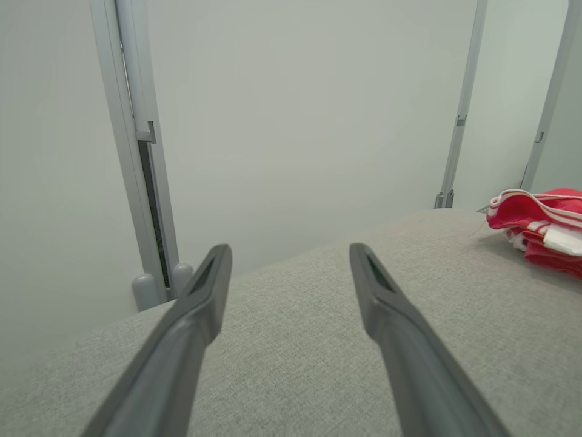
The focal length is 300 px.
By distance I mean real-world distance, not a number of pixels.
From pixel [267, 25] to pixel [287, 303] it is 0.532 m.
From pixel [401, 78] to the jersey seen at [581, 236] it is 0.681 m.
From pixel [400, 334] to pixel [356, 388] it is 0.131 m.
